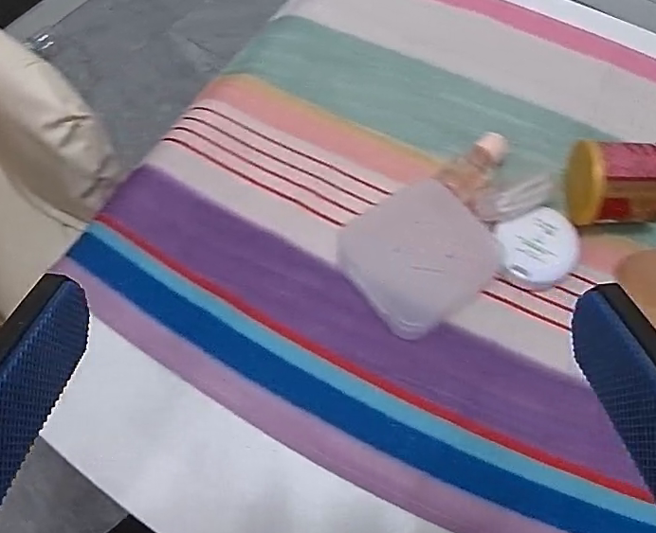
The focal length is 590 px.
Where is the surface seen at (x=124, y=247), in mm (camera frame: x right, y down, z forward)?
(-136, -8, 377)

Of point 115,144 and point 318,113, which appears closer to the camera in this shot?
point 318,113

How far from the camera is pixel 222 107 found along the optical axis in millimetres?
431

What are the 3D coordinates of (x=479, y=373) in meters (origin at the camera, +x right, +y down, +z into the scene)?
(0.087, 0.066, 0.332)

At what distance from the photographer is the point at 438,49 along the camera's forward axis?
454mm

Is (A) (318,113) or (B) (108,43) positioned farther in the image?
(B) (108,43)

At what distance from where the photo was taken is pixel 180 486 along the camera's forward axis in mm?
309

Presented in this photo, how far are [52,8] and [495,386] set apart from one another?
1.263 meters

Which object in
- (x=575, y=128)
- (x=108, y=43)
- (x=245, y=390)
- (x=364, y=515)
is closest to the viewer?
(x=364, y=515)

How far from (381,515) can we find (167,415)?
0.434 ft

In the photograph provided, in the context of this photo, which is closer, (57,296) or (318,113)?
(57,296)

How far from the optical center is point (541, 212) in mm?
360

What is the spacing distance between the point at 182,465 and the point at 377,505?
10.9 centimetres

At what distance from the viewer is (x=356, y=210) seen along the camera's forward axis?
38.6cm

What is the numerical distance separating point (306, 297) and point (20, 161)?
25.7 cm

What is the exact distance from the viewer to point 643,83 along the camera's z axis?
1.405 ft

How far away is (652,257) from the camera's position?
34.5cm

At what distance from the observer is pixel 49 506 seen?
28.13 inches

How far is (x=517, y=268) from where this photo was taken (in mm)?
346

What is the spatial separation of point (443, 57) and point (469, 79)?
0.102 ft

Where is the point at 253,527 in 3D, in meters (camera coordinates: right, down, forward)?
(-0.039, 0.147, 0.299)

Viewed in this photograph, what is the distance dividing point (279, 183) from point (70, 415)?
20.9cm

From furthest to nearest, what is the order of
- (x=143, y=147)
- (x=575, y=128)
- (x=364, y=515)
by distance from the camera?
1. (x=143, y=147)
2. (x=575, y=128)
3. (x=364, y=515)
